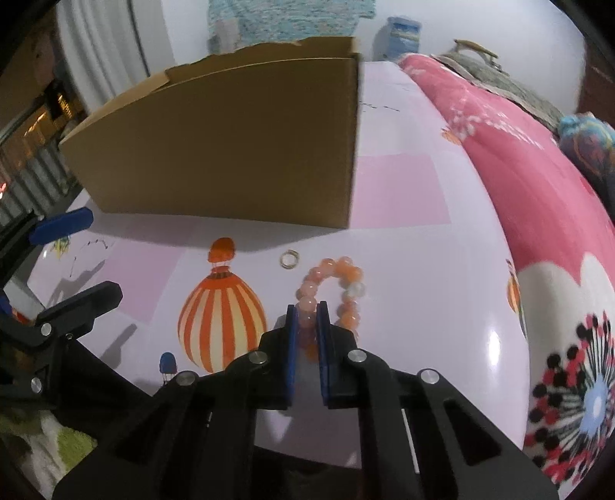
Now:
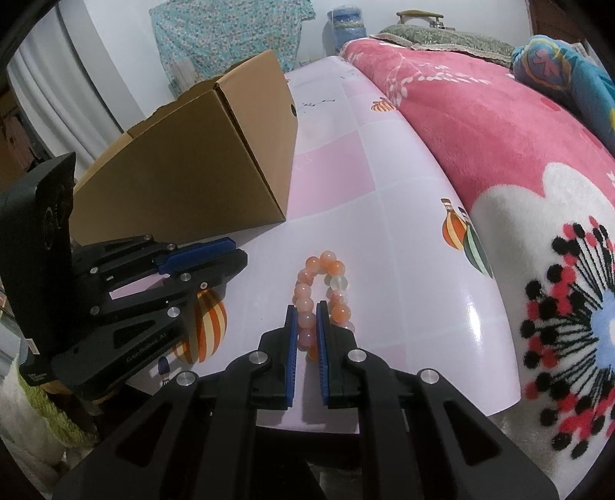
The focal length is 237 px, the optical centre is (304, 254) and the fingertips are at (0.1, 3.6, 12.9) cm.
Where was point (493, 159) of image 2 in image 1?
[548, 235]
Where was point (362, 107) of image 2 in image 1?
[431, 130]
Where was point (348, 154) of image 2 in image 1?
[418, 176]
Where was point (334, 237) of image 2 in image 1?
[392, 257]
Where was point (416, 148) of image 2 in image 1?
[481, 195]
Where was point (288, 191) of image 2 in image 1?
[351, 195]
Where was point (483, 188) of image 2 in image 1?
[536, 259]
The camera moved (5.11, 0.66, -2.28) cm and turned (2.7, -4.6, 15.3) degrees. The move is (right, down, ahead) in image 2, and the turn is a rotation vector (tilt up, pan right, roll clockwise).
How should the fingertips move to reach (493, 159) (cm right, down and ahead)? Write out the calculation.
Match in image 1: (548, 235)
Lens distortion: too large to triangulate
Depth by eye ≈ 11.3 cm
Right of the camera ≈ 12.9 cm
Down from the camera ≈ -6.5 cm
Offset = (right, down, depth) - fingertips = (12.9, -6.5, 11.3) - (0.1, 3.6, 12.9) = (12.8, -10.1, -1.6) cm
Is that point where the fingertips would close? no
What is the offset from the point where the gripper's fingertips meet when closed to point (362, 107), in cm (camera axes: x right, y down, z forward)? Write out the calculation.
Match in image 1: (431, 130)
Lens distortion: too large to triangulate
Depth by eye ≈ 23.6 cm
Right of the camera ≈ 6.9 cm
Down from the camera ≈ -17.5 cm
Offset = (right, down, depth) - fingertips = (6.9, -17.5, 23.6) - (0.1, 3.6, 12.9) = (6.8, -21.1, 10.7) cm
Is that point where the fingertips would close? no
